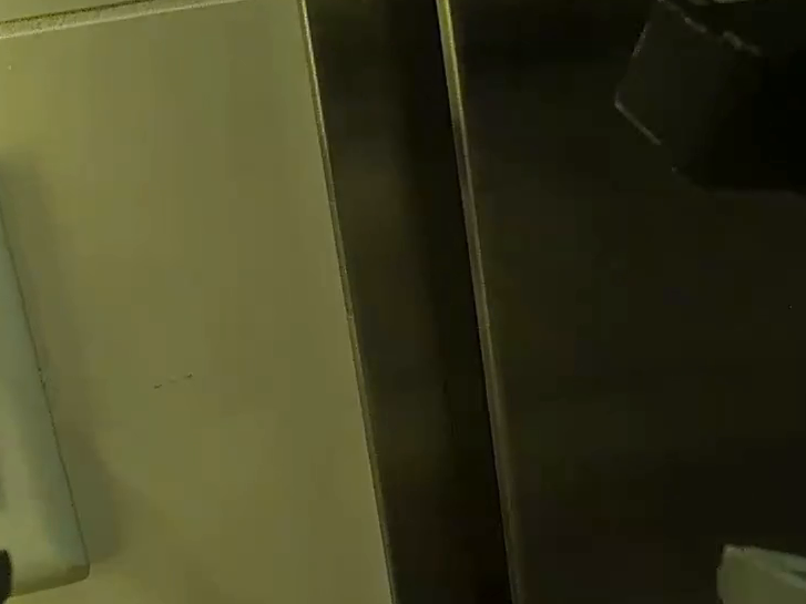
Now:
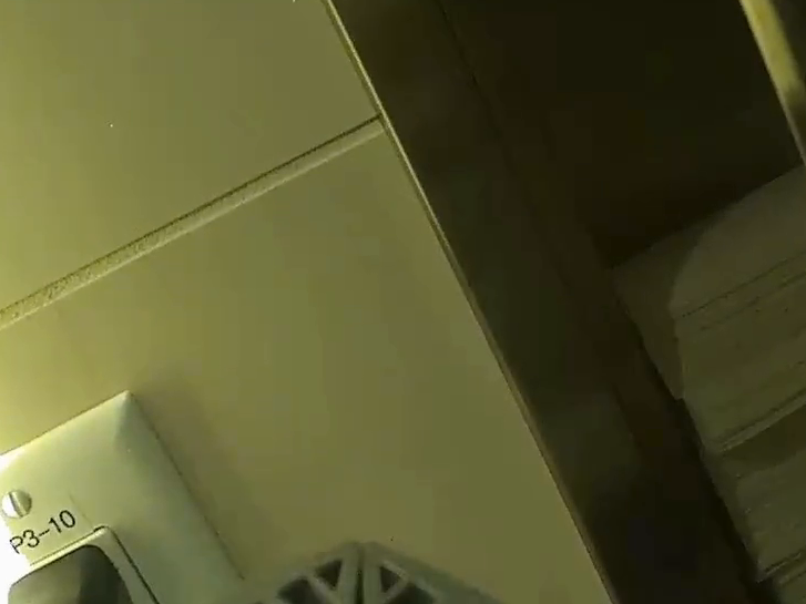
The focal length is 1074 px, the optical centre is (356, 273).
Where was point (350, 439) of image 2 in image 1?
[179, 266]
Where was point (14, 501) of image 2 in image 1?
out of view
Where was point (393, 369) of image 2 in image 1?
[237, 213]
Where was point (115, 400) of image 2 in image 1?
out of view
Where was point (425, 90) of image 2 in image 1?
out of view
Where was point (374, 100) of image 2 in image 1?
out of view
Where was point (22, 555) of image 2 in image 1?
out of view
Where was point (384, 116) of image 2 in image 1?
out of view
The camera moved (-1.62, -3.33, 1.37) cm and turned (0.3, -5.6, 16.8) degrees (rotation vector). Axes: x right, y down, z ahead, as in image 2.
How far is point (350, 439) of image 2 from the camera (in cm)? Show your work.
In image 1: (179, 266)
Lens distortion: small
Without the rotation = (179, 266) rotated by (-0.3, 5.6, -16.8) degrees = (290, 307)
Disparity in y = 307 − 439 = -132 px
Pixels from centre = 307 − 273 = 34 px
Depth = (focal length × move down − pixels from centre × move ahead) / disparity = (1074 × (-3.33) − 34 × 1.37) / (-132) = (-3576.42 − 46.58) / (-132) = -3623 / (-132) = 27.4 cm
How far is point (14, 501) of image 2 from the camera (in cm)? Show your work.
In image 1: out of view, so can't triangulate
Depth by eye ≈ 25.8 cm
